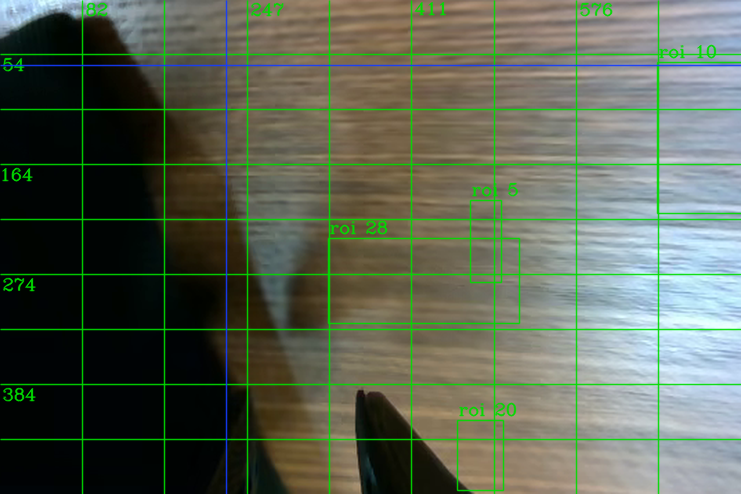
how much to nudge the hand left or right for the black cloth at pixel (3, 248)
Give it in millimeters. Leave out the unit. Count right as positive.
-69
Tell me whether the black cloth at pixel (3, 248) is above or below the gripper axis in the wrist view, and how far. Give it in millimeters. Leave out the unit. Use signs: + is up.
30
